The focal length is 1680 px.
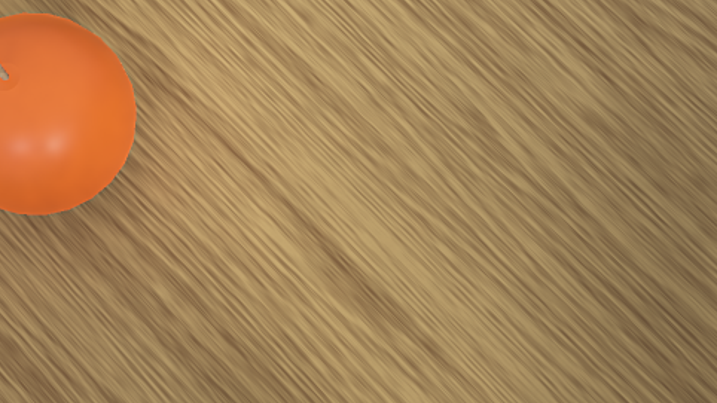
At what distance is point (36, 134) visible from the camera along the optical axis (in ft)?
1.75

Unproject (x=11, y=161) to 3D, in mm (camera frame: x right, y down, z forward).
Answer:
(-110, -13, 537)

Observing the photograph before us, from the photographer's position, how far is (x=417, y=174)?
577 millimetres

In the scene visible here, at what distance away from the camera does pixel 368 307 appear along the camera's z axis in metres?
0.56

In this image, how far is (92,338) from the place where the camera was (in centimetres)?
57.0

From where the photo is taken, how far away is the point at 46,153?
0.54m

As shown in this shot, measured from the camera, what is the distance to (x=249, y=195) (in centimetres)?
58.1

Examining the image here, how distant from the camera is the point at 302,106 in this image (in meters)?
0.59

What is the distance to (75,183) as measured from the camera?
1.800 ft

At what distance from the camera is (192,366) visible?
563mm
